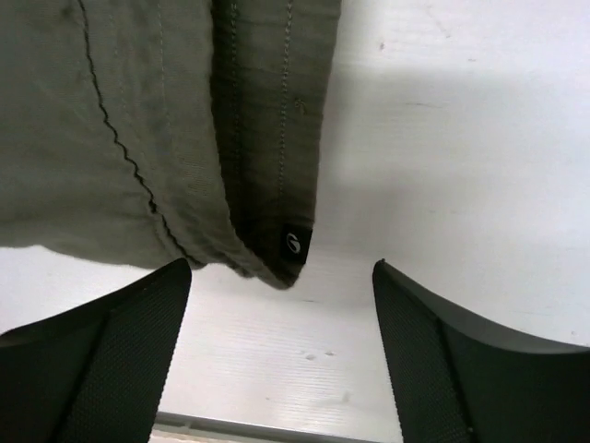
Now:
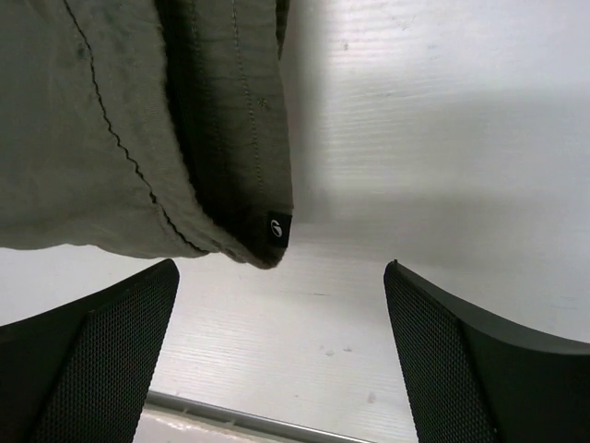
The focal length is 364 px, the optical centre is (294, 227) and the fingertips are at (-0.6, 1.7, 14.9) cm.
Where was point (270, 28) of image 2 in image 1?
[334, 20]
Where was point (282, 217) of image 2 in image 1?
[301, 231]
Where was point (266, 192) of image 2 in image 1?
[286, 203]
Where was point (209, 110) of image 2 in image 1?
[232, 105]
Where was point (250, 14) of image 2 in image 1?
[312, 0]
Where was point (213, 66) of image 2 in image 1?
[248, 54]
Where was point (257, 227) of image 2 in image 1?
[266, 239]
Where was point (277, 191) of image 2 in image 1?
[300, 203]
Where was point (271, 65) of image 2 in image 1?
[325, 63]
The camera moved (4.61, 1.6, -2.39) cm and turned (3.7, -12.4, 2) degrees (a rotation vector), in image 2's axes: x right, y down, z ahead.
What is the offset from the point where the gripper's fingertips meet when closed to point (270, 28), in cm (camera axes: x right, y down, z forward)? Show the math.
Match in image 1: (334, 20)
Lens distortion: small
With the camera's turn undone = (334, 20) rotated by (-3.7, 12.4, -2) degrees = (407, 39)
Shift in x = 407 − 270 = 137 px
Pixels from centre = 407 − 294 = 113 px
Depth = (focal length × move right − pixels from centre × move ahead) / shift = (364 × 4.61 − 113 × (-2.39)) / 137 = (1678.04 − (-270.07)) / 137 = 1948.11 / 137 = 14.2 cm
Right of the camera = (x − centre x) × depth / focal length = (270 − 294) × 14.2 / 364 = -0.9 cm
Down from the camera = (y − centre y) × depth / focal length = (28 − 227) × 14.2 / 364 = -7.8 cm
From the fingertips = (right, down, depth) − fingertips = (-0.9, -7.8, 14.2) − (-0.6, 1.7, 14.9) = (-0.3, -9.5, -0.7) cm
If I closed now, would that point be between the fingertips? no
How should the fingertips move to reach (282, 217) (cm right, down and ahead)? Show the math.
Match in image 1: (301, 231)
Lens distortion: small
With the camera's turn undone = (301, 231) rotated by (-3.7, 12.4, -2) degrees = (382, 253)
Shift in x = 382 − 282 = 100 px
Pixels from centre = 382 − 294 = 88 px
Depth = (focal length × move right − pixels from centre × move ahead) / shift = (364 × 4.61 − 88 × (-2.39)) / 100 = (1678.04 − (-210.32)) / 100 = 1888.36 / 100 = 18.9 cm
Right of the camera = (x − centre x) × depth / focal length = (282 − 294) × 18.9 / 364 = -0.6 cm
Down from the camera = (y − centre y) × depth / focal length = (217 − 227) × 18.9 / 364 = -0.5 cm
From the fingertips = (right, down, depth) − fingertips = (-0.6, -0.5, 18.9) − (-0.6, 1.7, 14.9) = (0.0, -2.2, 4.0) cm
If I closed now, would that point be between the fingertips? no
